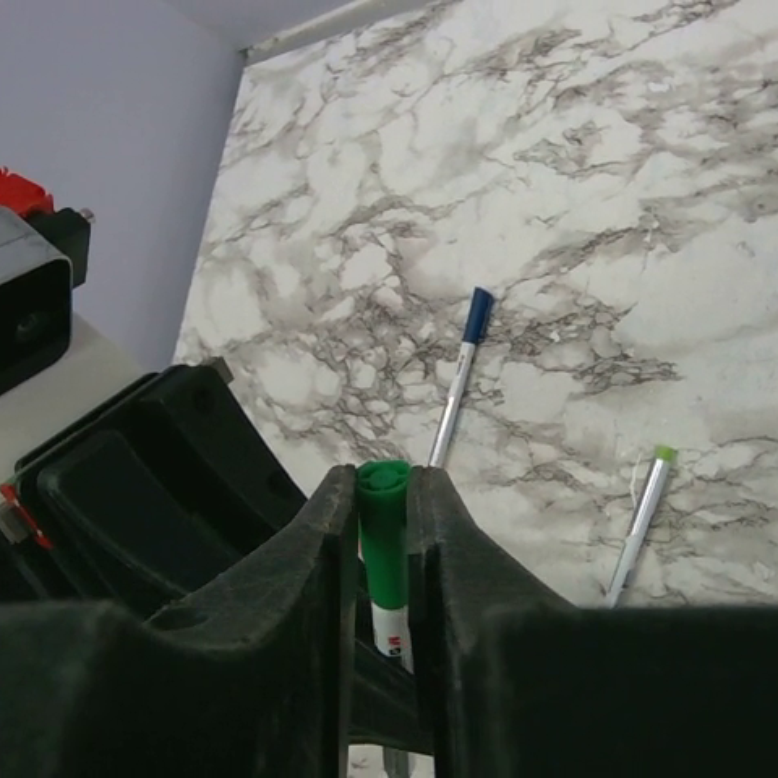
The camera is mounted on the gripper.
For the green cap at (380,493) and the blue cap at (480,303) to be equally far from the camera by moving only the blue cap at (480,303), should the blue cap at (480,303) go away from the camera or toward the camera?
toward the camera
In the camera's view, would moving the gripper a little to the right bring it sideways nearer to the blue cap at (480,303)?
yes
